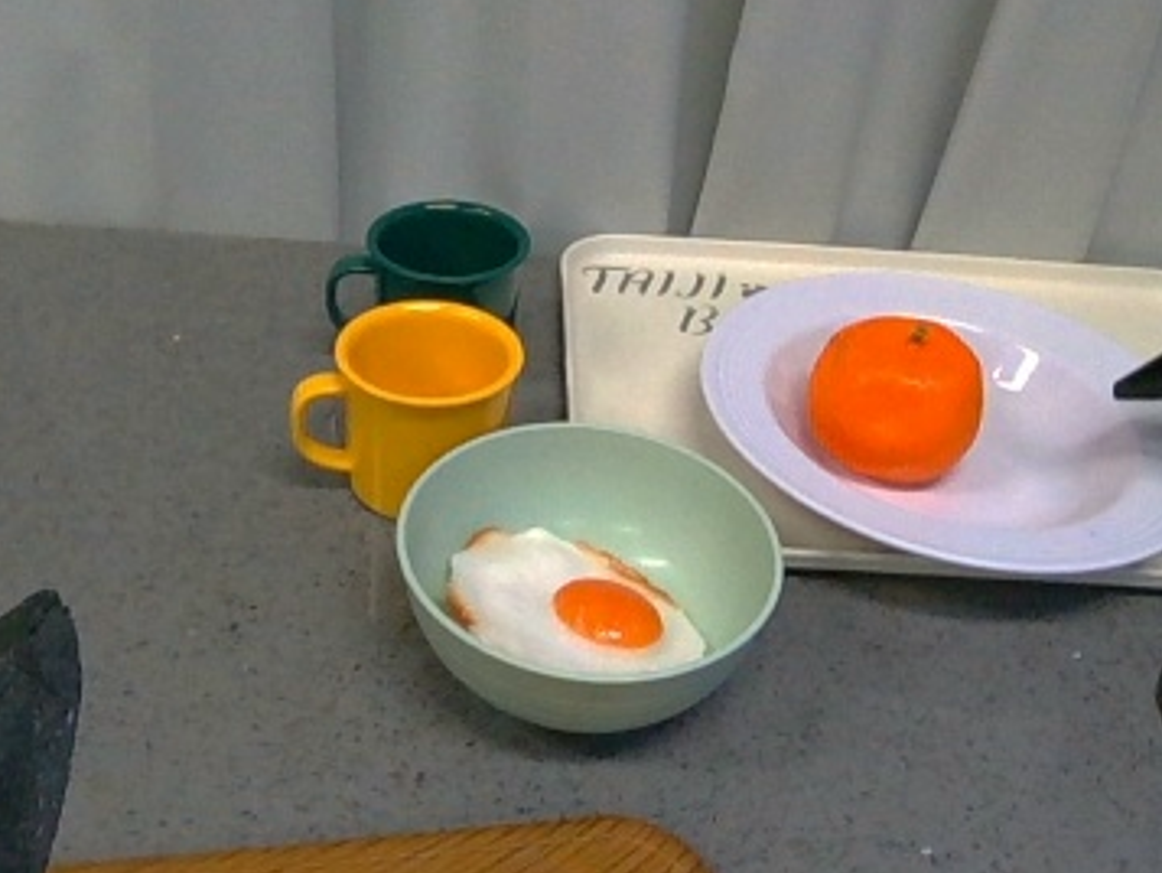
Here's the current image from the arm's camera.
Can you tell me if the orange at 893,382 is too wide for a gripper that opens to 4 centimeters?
Yes

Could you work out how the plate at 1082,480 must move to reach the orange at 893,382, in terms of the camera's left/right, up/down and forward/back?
9.6 centimeters to the left, then 4.3 centimeters up, then 3.5 centimeters back

